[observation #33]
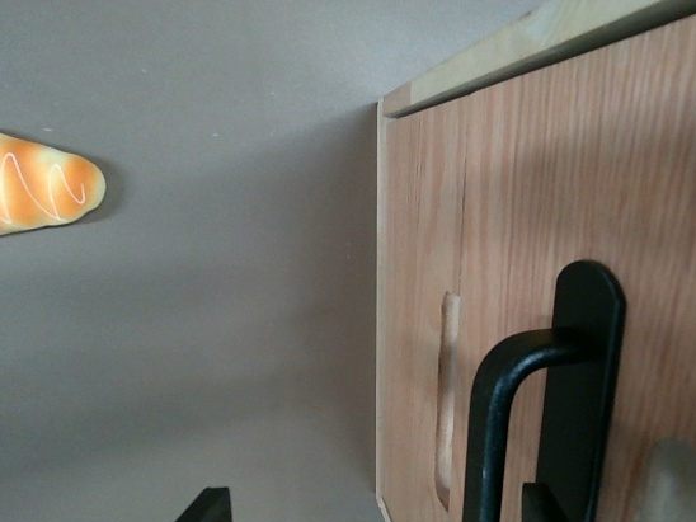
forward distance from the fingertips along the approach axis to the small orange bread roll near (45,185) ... 14.2 centimeters
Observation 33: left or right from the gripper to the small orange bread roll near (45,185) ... left
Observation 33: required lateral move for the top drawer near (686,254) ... right
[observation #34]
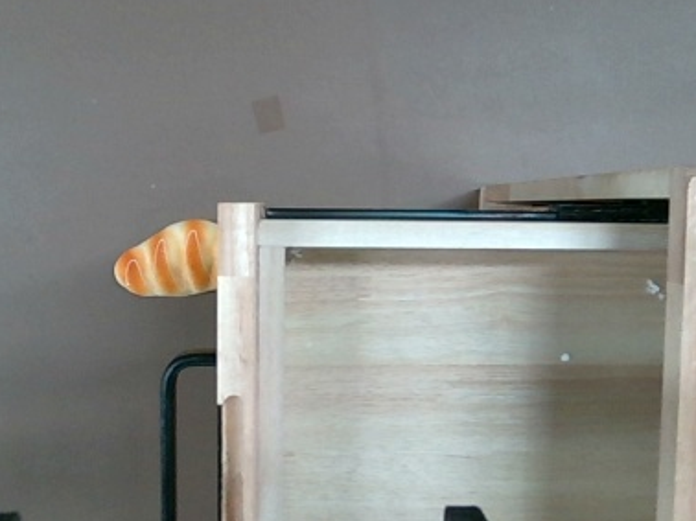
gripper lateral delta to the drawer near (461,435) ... right by 11.5 centimeters
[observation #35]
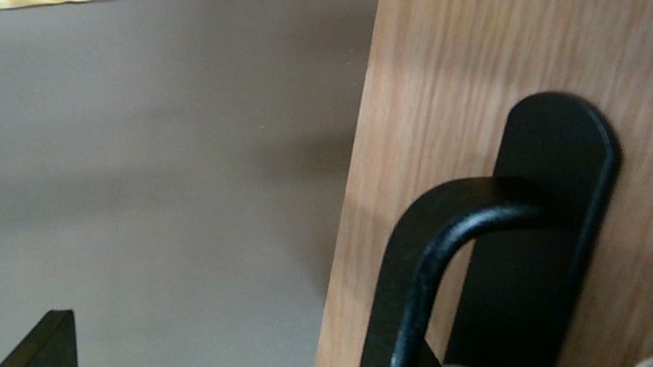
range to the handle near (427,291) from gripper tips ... 7.0 centimeters
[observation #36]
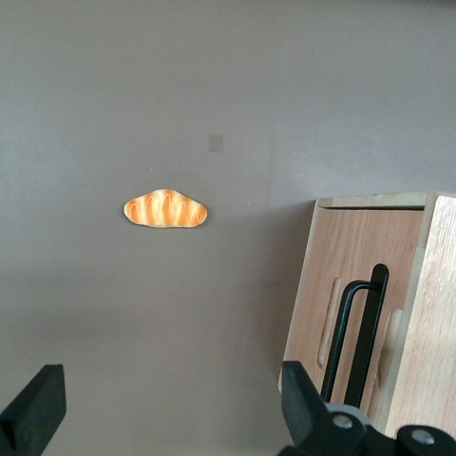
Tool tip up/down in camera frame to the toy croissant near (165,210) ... up
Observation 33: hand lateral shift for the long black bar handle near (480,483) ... right by 3.3 centimeters
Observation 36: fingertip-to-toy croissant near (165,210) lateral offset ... left by 3.8 centimeters
